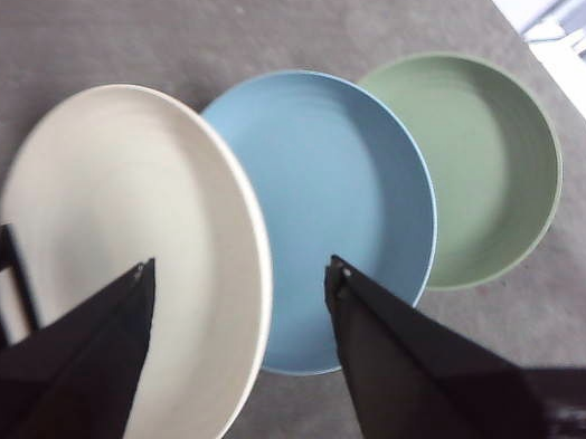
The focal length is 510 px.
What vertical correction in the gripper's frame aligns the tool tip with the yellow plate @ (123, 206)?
Go 5.1 cm down.

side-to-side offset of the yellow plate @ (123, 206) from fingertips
Approximately 6.9 cm left.

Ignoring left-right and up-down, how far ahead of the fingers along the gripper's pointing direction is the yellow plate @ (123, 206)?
The yellow plate @ (123, 206): 15.5 cm.

